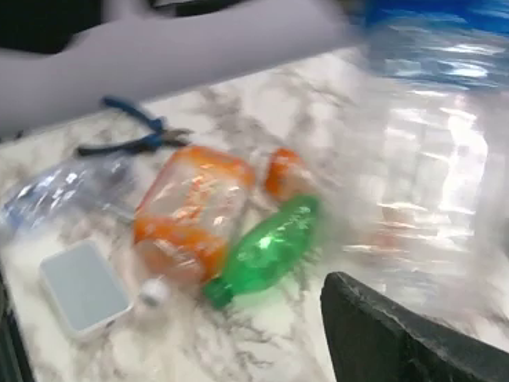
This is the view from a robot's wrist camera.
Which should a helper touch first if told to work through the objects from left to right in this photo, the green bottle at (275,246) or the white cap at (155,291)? the white cap
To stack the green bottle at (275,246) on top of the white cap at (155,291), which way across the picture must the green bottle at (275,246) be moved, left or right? left
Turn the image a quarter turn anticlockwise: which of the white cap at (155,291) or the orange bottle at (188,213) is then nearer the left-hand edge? the orange bottle
